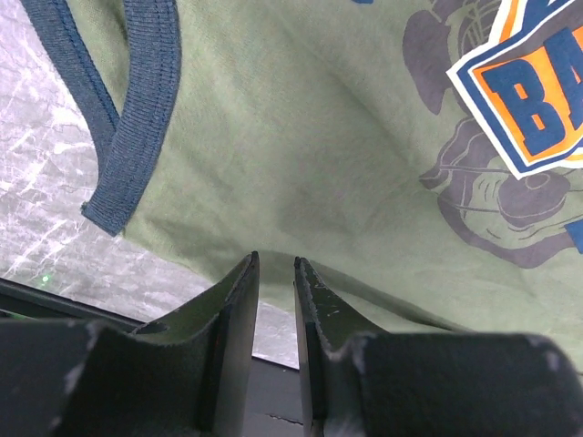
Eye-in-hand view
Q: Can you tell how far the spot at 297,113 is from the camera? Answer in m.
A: Somewhere near 0.136 m.
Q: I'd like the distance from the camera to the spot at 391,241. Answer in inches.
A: Depth: 7.1 in.
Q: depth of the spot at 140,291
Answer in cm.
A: 21.1 cm, roughly.
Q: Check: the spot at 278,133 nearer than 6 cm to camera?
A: No.
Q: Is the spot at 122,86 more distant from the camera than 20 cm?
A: No.
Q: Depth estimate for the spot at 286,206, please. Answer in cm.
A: I'd estimate 16.5 cm.
